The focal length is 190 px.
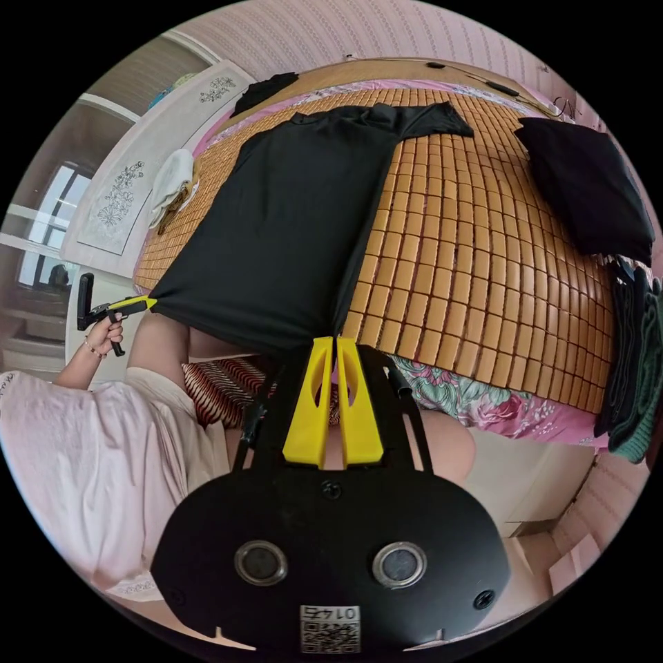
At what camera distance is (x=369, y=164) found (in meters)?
0.277

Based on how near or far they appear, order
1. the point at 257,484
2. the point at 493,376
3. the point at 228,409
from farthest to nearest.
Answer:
the point at 228,409 > the point at 493,376 > the point at 257,484

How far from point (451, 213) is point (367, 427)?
1.063 feet

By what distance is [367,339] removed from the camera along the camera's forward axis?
0.846 ft

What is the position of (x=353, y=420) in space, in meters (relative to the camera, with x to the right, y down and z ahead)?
(0.008, 0.031, 0.069)

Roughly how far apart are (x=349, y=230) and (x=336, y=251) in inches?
1.73

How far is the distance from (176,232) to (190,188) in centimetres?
21.1

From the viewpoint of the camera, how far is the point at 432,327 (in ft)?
0.756

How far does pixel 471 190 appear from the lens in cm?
21.6

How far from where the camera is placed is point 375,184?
0.900 ft

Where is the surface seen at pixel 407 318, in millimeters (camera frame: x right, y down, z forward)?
(98, -26, 242)

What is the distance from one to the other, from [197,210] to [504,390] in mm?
925

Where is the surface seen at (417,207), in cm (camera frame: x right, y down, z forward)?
(13.3, -20.6, 24.8)

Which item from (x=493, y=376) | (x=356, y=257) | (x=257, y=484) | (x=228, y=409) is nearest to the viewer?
(x=257, y=484)

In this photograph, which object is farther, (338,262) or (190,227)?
(190,227)

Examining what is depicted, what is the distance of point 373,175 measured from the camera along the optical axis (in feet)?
0.903

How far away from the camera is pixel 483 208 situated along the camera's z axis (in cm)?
20.9

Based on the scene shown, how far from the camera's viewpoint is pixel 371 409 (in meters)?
0.073

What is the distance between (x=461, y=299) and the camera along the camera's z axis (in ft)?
0.721

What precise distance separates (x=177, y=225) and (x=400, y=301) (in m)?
0.878

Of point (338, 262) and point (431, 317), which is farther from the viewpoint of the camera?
point (338, 262)

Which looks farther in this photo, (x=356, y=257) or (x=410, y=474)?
(x=356, y=257)
